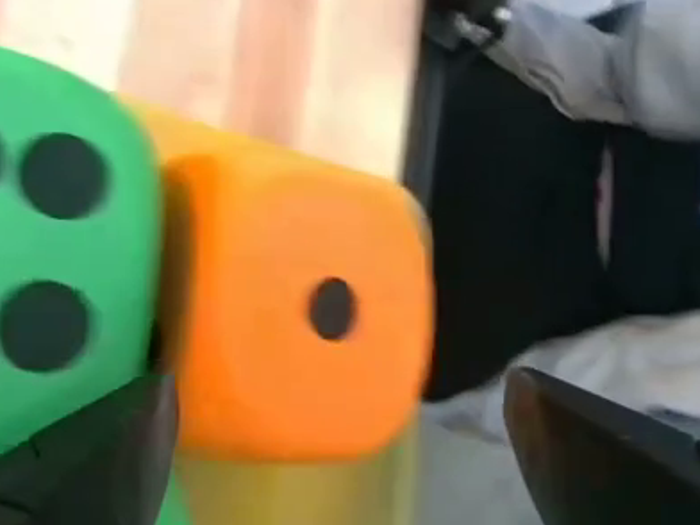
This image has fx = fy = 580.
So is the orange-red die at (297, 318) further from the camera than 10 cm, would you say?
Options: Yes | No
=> Yes
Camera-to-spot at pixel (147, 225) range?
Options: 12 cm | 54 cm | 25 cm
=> 12 cm
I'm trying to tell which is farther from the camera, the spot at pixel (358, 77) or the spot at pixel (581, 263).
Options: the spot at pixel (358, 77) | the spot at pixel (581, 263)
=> the spot at pixel (581, 263)
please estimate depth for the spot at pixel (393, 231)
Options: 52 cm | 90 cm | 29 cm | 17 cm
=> 17 cm
